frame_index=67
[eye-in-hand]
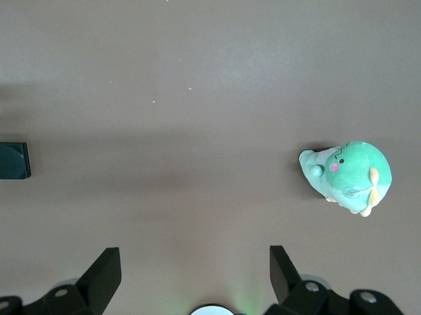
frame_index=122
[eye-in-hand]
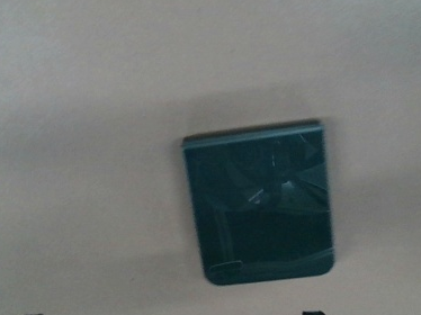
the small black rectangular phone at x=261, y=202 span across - 0.068 metres
